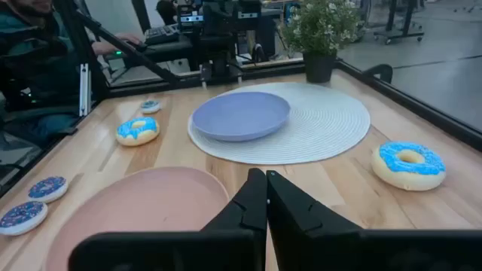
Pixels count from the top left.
Q: How much should the hand move in the plane at right angles to the fingers to point right at the dark blue sprinkled donut @ (47, 185)? I need it in cm. Tell me briefly.
A: Go 30.3 centimetres left and 14.0 centimetres down.
Q: How much should the hand move in the plane at right angles to the fingers to point right at the pink plate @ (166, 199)? I need it in cm. Tell me briefly.
A: Go 11.1 centimetres left and 13.6 centimetres down.
Q: how far ahead of the gripper tips is the dark blue sprinkled donut @ (47, 185) along its axis
I need it in cm. Tell me briefly.
A: 22.0 centimetres ahead.
